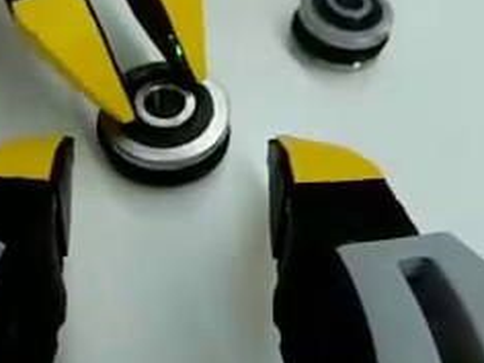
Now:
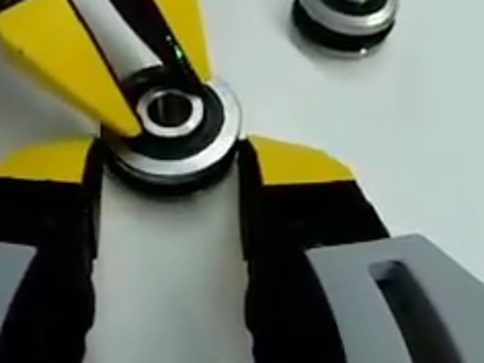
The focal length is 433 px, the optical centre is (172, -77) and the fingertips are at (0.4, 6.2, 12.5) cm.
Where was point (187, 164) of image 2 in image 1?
[176, 153]
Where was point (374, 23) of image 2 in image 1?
[367, 39]
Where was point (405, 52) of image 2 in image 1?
[397, 66]
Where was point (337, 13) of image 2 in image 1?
[332, 27]
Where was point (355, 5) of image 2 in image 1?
[351, 20]
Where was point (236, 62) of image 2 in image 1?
[233, 65]
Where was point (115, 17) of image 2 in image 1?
[128, 13]
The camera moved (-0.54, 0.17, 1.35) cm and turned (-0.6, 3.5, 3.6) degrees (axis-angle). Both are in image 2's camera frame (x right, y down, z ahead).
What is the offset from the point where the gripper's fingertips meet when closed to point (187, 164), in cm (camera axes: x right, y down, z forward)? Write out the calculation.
Same point in image 1: (176, 153)
Lens distortion: large, but it has little effect on this depth
Corrected for the turn = (176, 153) rotated by (0.6, -3.5, -3.6) degrees = (164, 147)
Parallax in x = 164 − 187 = -23 px
Pixels from centre = 164 − 172 = -8 px
Depth = (focal length × move right − pixels from centre × move ahead) / parallax = (433 × (-0.54) − (-8) × 1.35) / (-23) = (-233.82 − (-10.8)) / (-23) = -223.02 / (-23) = 9.7 cm
Right of the camera ≈ 0.4 cm
Down from the camera ≈ 6.1 cm
Offset = (right, down, depth) − fingertips = (0.4, 6.1, 9.7) − (0.4, 6.2, 12.5) = (0.0, -0.1, -2.8) cm
If I closed now, would that point be between the fingertips? maybe
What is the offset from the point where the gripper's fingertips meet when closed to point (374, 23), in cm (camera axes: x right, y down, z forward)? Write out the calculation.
Same point in image 1: (367, 39)
Lens distortion: large, but it has little effect on this depth
Corrected for the turn = (367, 39) rotated by (0.6, -3.5, -3.6) degrees = (342, 20)
Parallax in x = 342 − 374 = -32 px
Pixels from centre = 342 − 172 = 170 px
Depth = (focal length × move right − pixels from centre × move ahead) / parallax = (433 × (-0.54) − 170 × 1.35) / (-32) = (-233.82 − 229.5) / (-32) = -463.32 / (-32) = 14.5 cm
Right of the camera ≈ 7.5 cm
Down from the camera ≈ 3.7 cm
Offset = (right, down, depth) − fingertips = (7.5, 3.7, 14.5) − (0.4, 6.2, 12.5) = (7.1, -2.5, 2.0) cm
If I closed now, would that point be between the fingertips? no
